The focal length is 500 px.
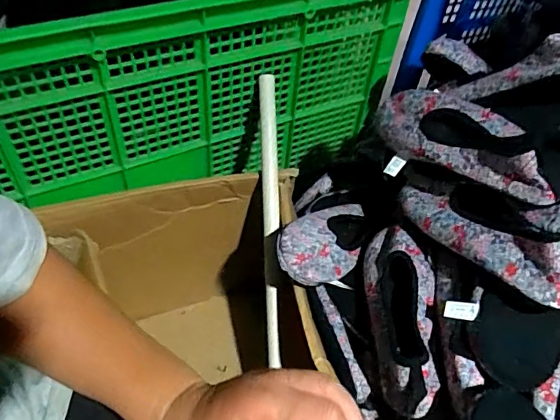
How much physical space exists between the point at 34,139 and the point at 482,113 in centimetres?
56.9

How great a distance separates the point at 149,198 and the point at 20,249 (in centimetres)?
38.3

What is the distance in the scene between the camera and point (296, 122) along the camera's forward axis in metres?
0.870

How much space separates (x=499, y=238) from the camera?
1.796 ft

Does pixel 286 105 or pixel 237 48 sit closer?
pixel 237 48

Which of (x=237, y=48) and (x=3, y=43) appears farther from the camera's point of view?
(x=237, y=48)

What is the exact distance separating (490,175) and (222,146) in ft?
1.402

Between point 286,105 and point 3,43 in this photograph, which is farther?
point 286,105

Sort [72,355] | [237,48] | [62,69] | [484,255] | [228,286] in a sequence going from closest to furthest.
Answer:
[72,355]
[484,255]
[62,69]
[237,48]
[228,286]

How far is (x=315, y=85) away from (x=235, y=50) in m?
0.175

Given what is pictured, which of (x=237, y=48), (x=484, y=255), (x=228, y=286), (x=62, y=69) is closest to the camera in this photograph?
(x=484, y=255)

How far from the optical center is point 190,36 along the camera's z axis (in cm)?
65.7

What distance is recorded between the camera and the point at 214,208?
2.595 ft

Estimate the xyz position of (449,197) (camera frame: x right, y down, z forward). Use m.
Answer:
(0.216, -0.016, 0.639)

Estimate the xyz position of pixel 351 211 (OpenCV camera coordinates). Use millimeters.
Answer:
(109, 3, 757)

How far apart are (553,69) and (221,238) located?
20.61 inches

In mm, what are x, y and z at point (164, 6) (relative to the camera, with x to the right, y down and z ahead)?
(-144, -253, 629)

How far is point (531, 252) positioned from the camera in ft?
1.709

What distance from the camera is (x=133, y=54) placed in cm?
64.0

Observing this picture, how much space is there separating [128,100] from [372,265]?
39.7 cm

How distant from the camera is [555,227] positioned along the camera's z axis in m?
0.525

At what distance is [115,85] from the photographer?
657 millimetres

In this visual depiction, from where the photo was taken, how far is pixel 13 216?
0.351m
